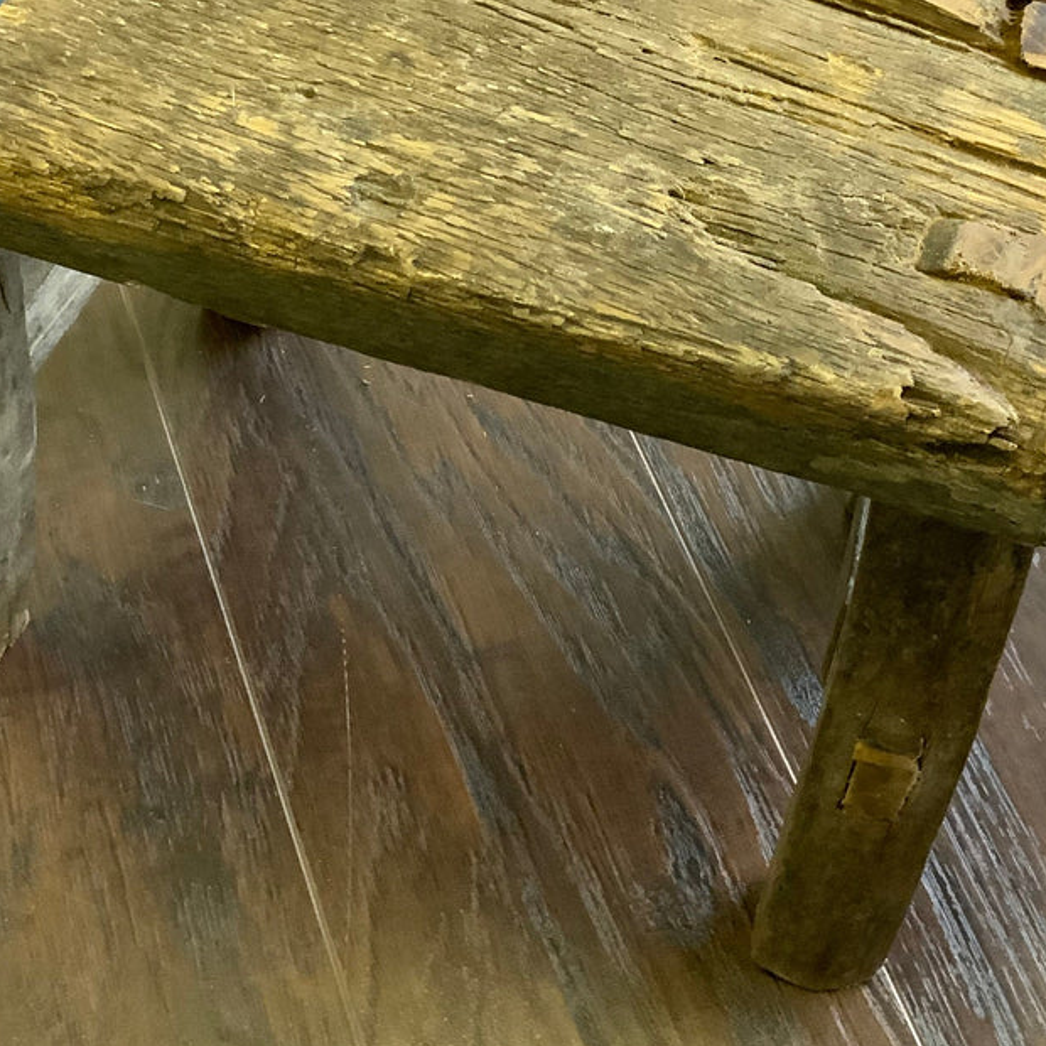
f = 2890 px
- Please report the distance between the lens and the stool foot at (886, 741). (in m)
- around 0.803 m
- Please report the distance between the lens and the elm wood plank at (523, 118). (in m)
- around 0.715 m
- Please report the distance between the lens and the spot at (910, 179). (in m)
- around 0.711 m
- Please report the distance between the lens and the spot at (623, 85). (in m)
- around 0.724 m
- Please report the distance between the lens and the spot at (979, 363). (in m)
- around 0.681 m
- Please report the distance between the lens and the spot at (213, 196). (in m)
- around 0.695 m
